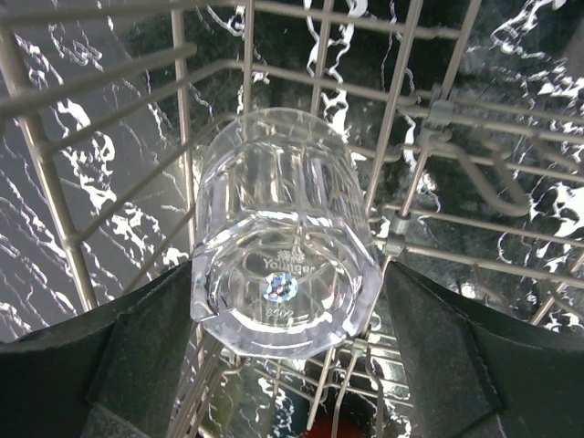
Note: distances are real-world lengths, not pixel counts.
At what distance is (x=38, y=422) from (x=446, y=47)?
232mm

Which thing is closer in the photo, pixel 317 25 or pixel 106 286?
pixel 317 25

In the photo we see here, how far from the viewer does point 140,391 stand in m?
0.094

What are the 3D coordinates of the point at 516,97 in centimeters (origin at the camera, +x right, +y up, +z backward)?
(12.8, 7.3, -20.5)

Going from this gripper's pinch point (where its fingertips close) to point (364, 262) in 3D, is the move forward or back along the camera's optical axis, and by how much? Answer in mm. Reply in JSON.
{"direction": "back", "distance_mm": 31}

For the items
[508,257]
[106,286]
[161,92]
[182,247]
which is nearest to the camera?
[161,92]

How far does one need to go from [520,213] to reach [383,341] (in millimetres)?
250

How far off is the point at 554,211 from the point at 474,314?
0.198 metres

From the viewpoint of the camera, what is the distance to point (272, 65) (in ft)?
0.739

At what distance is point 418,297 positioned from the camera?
109 mm

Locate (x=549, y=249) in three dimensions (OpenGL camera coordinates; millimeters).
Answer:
(180, -19, -251)

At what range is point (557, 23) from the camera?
0.183 meters

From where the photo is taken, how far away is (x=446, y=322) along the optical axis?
0.291ft

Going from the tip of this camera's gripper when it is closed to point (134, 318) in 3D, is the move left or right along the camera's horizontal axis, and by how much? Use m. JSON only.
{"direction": "left", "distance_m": 0.039}

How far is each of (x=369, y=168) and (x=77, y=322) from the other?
20.2 centimetres

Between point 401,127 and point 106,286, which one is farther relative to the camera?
point 106,286

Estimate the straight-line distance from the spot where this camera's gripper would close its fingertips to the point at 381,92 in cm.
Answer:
13.3

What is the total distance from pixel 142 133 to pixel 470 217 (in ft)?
0.817

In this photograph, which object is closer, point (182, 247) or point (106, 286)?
point (182, 247)

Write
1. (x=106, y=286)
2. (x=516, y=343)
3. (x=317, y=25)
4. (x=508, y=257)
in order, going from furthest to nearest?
(x=106, y=286) > (x=508, y=257) > (x=317, y=25) > (x=516, y=343)

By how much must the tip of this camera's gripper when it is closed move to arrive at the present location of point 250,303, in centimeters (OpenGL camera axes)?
(-1.4, -0.8, 2.7)

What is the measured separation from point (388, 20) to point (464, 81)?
0.057 meters

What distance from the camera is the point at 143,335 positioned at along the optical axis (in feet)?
0.313

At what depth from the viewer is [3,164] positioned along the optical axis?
318mm

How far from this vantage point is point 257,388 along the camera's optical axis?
42.2 cm

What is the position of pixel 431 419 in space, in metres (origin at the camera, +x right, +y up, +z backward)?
(0.038, -0.055, -0.100)

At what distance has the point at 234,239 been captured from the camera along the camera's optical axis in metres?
0.109
